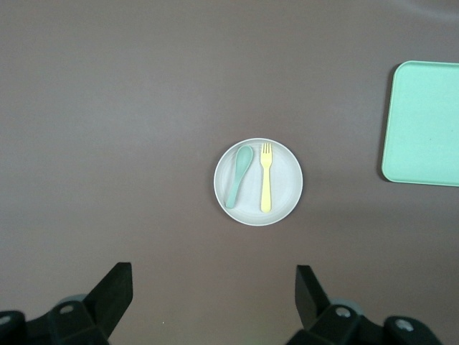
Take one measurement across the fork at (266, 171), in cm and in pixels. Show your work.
Real size ~ 16.1 cm
Edge pixels: (266, 142), (266, 212)
Size in the image = 212 - 142 = 70 px
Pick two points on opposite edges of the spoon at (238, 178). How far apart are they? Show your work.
Real size ~ 14.9 cm
Edge pixels: (231, 208), (247, 145)
Size in the image = sqrt((247 - 231)**2 + (208 - 145)**2) = 65 px
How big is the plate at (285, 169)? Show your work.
Real size ~ 20.2 cm
Edge pixels: (258, 138), (258, 226)
Size in the image = 226 - 138 = 88 px
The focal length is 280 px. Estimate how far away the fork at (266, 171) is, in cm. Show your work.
Distance from the camera = focal length * real size / size in the image = 280 * 16.1 / 70 = 64.4 cm
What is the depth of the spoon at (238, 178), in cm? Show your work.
Distance from the camera = focal length * real size / size in the image = 280 * 14.9 / 65 = 64.2 cm
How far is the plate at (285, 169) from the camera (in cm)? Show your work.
Distance from the camera = focal length * real size / size in the image = 280 * 20.2 / 88 = 64.3 cm
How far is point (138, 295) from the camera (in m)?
0.69
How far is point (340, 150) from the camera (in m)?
0.64
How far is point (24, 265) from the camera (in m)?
0.69
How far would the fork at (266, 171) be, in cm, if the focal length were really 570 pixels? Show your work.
Distance from the camera = focal length * real size / size in the image = 570 * 16.1 / 70 = 131.1 cm
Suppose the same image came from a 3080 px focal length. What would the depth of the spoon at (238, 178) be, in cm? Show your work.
Distance from the camera = focal length * real size / size in the image = 3080 * 14.9 / 65 = 706.0 cm
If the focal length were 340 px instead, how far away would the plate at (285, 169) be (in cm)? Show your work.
Distance from the camera = focal length * real size / size in the image = 340 * 20.2 / 88 = 78.0 cm
